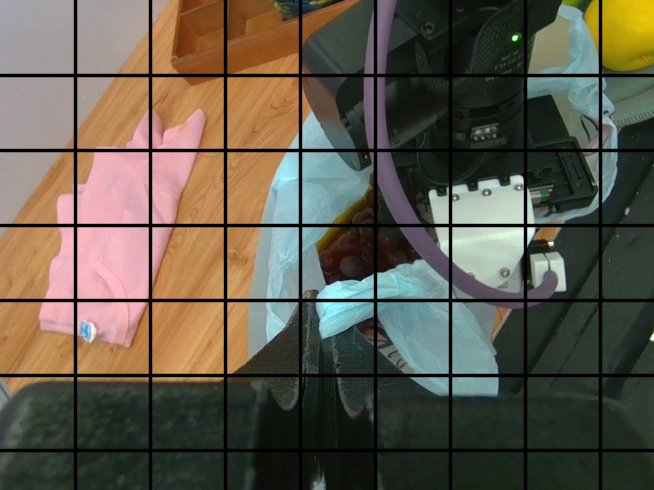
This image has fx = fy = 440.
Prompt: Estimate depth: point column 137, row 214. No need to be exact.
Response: Approximately 57 centimetres

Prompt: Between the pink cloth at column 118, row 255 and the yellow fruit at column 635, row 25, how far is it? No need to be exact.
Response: Approximately 59 centimetres

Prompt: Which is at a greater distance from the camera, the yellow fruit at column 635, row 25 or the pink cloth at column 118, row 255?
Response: The pink cloth

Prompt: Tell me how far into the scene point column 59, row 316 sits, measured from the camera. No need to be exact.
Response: Approximately 58 centimetres

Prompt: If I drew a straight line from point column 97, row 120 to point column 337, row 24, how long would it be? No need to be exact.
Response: Approximately 64 centimetres

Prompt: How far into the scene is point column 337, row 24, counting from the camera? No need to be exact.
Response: Approximately 20 centimetres

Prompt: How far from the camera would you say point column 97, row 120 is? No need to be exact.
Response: Approximately 71 centimetres

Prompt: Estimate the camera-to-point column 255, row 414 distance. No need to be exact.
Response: Approximately 3 centimetres

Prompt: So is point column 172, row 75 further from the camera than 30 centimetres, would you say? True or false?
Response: True

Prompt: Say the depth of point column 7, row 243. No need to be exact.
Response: Approximately 70 centimetres

